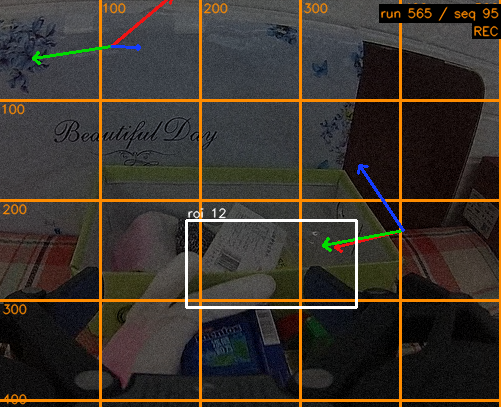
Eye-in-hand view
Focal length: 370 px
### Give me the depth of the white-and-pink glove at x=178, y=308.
approximately 25.4 cm

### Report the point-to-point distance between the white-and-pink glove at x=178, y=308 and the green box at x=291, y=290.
approximately 9.3 cm

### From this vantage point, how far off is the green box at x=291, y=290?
approximately 29.5 cm

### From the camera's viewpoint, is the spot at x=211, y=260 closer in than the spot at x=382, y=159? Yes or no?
yes

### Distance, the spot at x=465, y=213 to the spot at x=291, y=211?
approximately 31.9 cm

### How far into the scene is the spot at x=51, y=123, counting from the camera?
approximately 33.7 cm

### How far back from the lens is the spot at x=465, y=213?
approximately 53.9 cm

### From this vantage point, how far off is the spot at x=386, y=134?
approximately 42.7 cm

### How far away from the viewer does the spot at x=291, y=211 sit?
approximately 44.4 cm

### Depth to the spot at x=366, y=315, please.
approximately 9.1 cm

